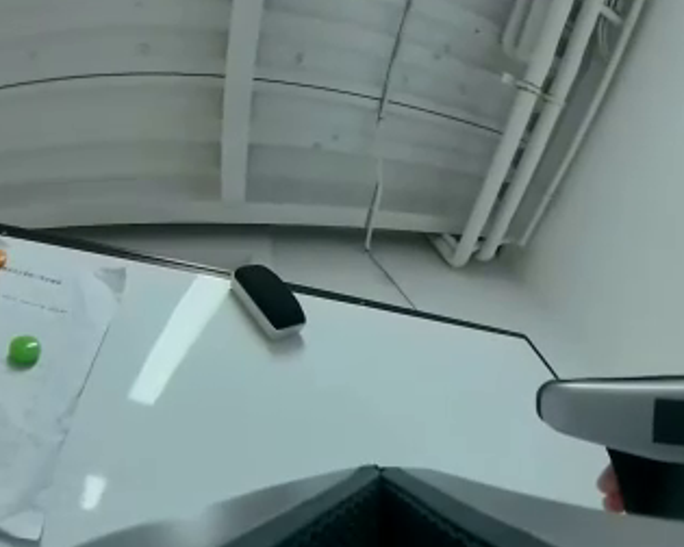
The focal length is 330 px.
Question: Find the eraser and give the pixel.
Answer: (266,296)

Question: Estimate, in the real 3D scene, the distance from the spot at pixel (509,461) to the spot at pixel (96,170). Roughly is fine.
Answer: Approx. 1.86 m

